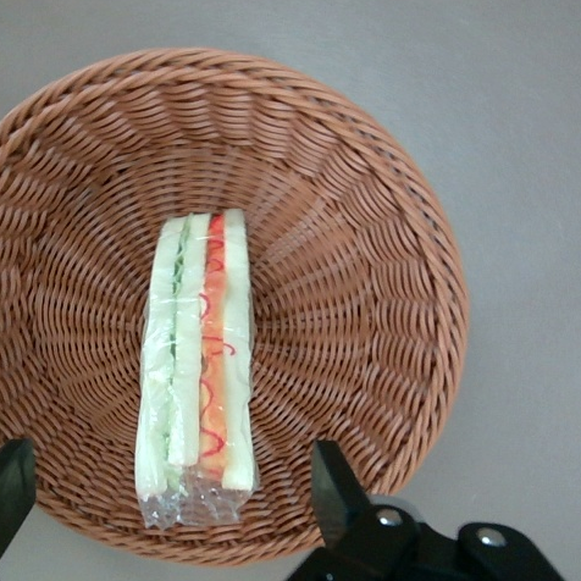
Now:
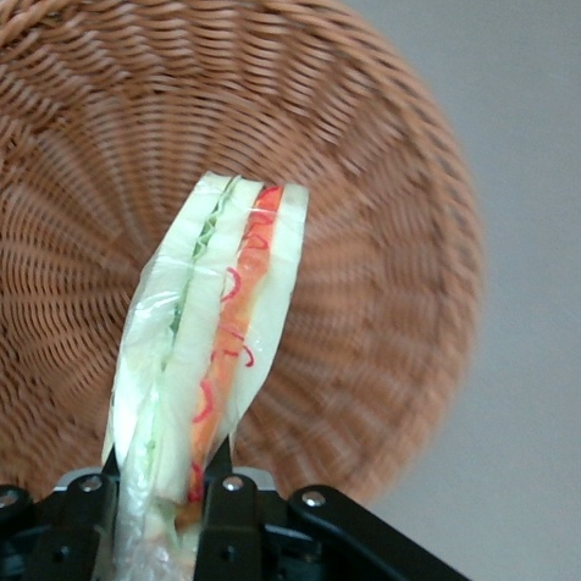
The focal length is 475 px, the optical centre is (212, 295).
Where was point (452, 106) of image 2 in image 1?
[378, 84]
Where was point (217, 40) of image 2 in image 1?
[153, 115]
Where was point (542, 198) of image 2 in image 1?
[491, 132]
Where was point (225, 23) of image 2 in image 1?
[153, 101]
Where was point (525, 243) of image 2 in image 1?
[491, 177]
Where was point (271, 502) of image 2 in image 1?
on the gripper
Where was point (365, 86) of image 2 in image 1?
[289, 110]
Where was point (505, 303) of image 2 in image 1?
[493, 236]
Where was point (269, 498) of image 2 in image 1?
on the gripper
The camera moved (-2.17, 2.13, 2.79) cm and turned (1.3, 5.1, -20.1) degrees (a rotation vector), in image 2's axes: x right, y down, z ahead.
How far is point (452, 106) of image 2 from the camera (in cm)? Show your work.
Match in image 1: (378, 84)
Lens distortion: small
Corrected for the turn = (378, 84) rotated by (-1.3, -5.1, 20.1) degrees = (389, 163)
Disparity in x = 389 − 452 = -63 px
Pixels from centre = 389 − 212 = 177 px
Depth = (focal length × move right − pixels from centre × move ahead) ÷ disparity = (475 × (-2.17) − 177 × 2.79) ÷ (-63) = (-1030.75 − 493.83) ÷ (-63) = -1524.58 ÷ (-63) = 24.2 cm
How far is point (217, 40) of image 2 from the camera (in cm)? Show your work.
Match in image 1: (153, 115)
Lens distortion: small
Corrected for the turn = (153, 115) rotated by (-1.3, -5.1, 20.1) degrees = (175, 109)
Disparity in y = 109 − 40 = 69 px
Pixels from centre = 109 − 295 = -186 px
Depth = (focal length × move down − pixels from centre × move ahead) ÷ disparity = (475 × 2.13 − (-186) × 2.79) ÷ 69 = (1011.75 − (-518.94)) ÷ 69 = 1530.69 ÷ 69 = 22.2 cm
